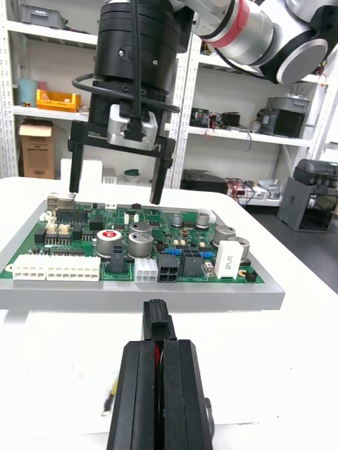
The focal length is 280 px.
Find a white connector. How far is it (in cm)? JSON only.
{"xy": [142, 271], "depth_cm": 18.0}
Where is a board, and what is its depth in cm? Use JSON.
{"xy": [163, 230], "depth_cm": 26.9}
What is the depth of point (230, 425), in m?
0.245
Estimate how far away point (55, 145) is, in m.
2.618
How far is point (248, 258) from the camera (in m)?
0.223
